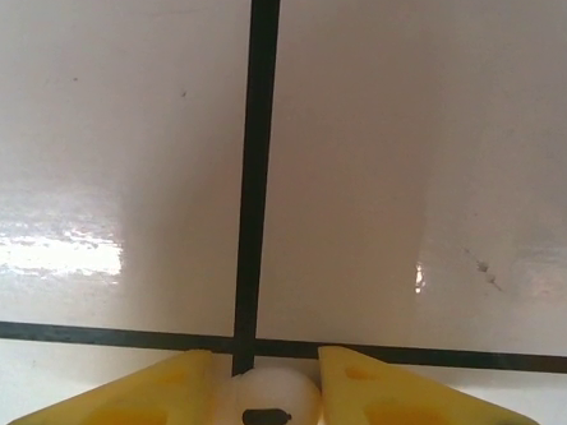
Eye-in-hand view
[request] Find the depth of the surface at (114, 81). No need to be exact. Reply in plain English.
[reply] The range from the camera to the surface at (114, 81) is 7 cm.
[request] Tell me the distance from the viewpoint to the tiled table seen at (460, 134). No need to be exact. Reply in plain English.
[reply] Measured from the camera, the tiled table seen at (460, 134) is 8 cm away.
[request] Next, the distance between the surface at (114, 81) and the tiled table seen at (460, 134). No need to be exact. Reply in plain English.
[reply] The actual distance between the surface at (114, 81) and the tiled table seen at (460, 134) is close to 5 cm.
